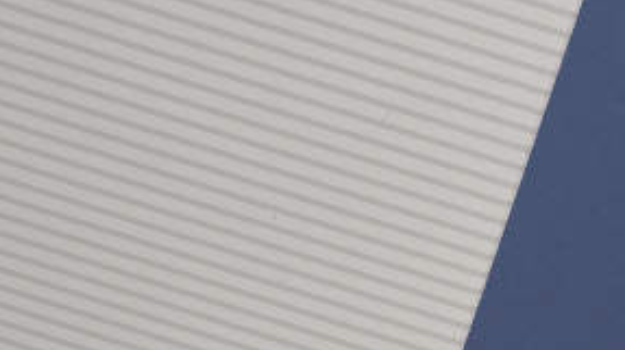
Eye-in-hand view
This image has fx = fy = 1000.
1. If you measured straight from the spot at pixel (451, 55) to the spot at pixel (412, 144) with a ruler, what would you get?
The actual distance between the spot at pixel (451, 55) and the spot at pixel (412, 144) is close to 0.040 m.
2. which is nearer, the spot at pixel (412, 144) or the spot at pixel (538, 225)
When the spot at pixel (412, 144) and the spot at pixel (538, 225) are compared by distance to the camera, the closer is the spot at pixel (412, 144).
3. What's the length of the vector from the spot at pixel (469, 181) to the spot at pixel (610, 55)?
The Euclidean distance from the spot at pixel (469, 181) to the spot at pixel (610, 55) measures 0.738 m.
